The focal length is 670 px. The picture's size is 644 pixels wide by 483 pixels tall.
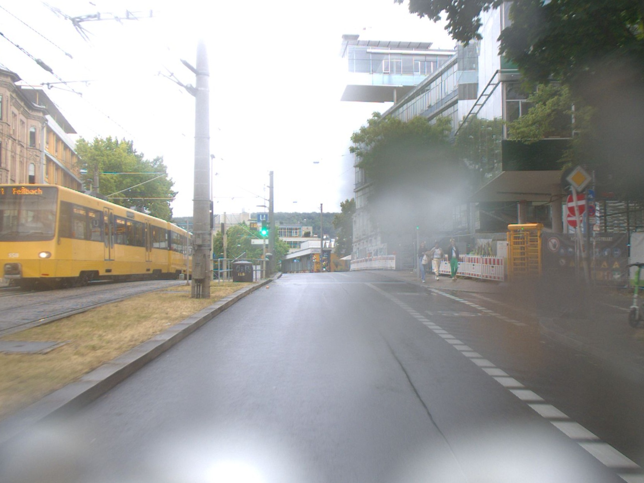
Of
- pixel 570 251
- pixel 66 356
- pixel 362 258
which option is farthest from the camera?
pixel 362 258

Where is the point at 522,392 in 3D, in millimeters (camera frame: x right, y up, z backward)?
(2175, -1557, -7221)

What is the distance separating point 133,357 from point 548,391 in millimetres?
4922

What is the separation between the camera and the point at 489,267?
93.5 ft

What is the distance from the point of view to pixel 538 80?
1107 centimetres

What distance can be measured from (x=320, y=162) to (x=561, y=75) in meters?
51.9

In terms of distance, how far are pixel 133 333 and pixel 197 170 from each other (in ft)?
26.2

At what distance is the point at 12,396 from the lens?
20.3 ft

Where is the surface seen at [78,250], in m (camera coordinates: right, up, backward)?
(-8.74, -0.29, -24.53)

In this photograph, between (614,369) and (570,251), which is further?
(570,251)

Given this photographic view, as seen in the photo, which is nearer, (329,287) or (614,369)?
(614,369)

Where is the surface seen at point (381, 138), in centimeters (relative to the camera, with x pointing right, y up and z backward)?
(435, 710, -4857)

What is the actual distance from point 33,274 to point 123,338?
47.3ft

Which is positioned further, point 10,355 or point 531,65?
point 531,65

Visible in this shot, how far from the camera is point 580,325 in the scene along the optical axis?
1265 centimetres

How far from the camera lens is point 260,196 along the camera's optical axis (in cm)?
4547

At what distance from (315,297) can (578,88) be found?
11481 millimetres

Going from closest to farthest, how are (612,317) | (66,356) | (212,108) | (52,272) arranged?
(66,356) < (612,317) < (212,108) < (52,272)

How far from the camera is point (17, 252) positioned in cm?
2252

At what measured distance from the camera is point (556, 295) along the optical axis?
21.8 meters

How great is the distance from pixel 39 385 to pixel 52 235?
17.6 metres

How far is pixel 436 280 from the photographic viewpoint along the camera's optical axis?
31025 millimetres

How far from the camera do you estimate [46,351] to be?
8.42 meters
